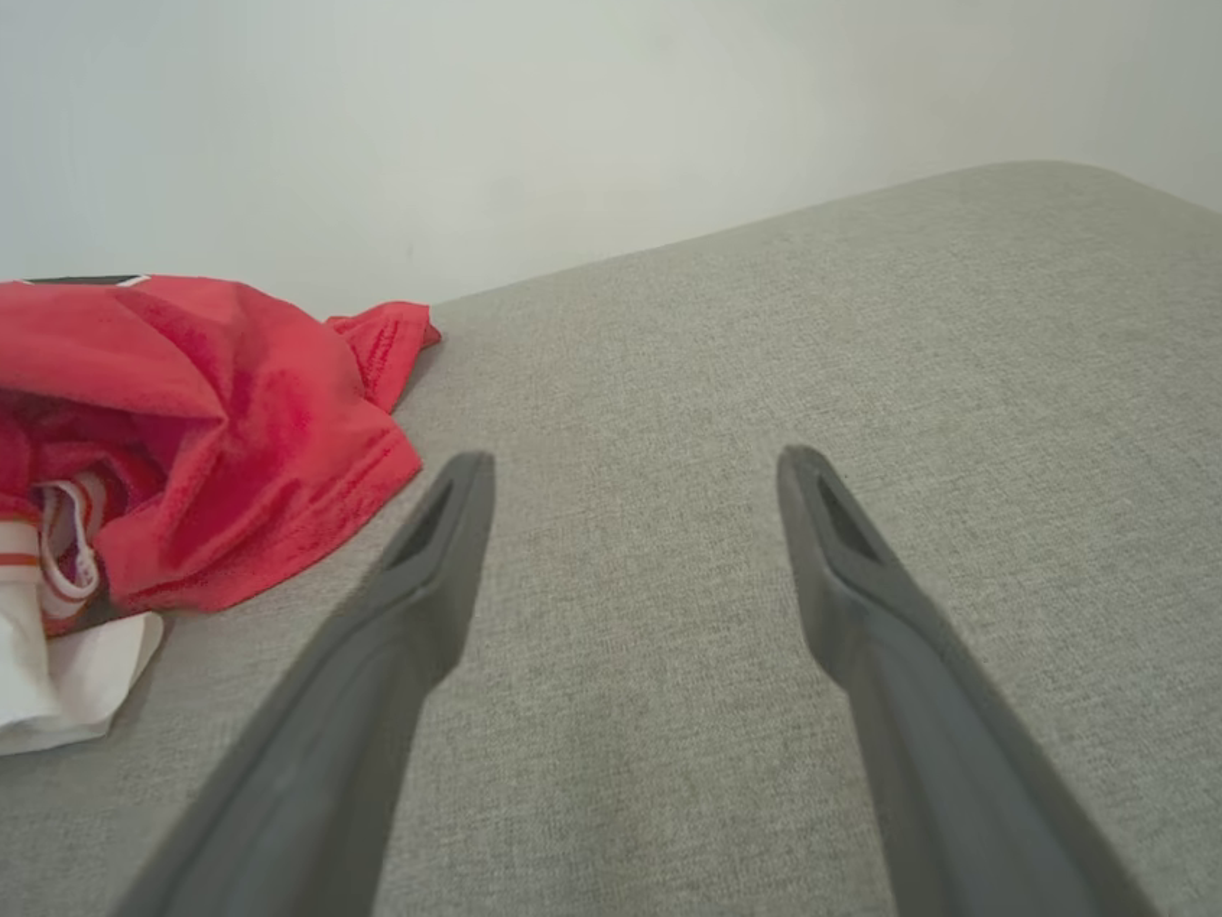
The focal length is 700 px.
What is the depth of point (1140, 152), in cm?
59.8
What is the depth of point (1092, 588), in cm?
18.2
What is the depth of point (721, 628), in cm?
19.3
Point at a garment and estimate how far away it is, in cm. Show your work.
Location: (67, 455)
Endpoints: (31, 283), (131, 692)
Size in the image = √((131 - 31)² + (692 - 283)²) = 421 px
True size ≈ 13.1 cm
Distance = focal length × true size / size in the image = 700 × 13.1 / 421 = 21.8 cm
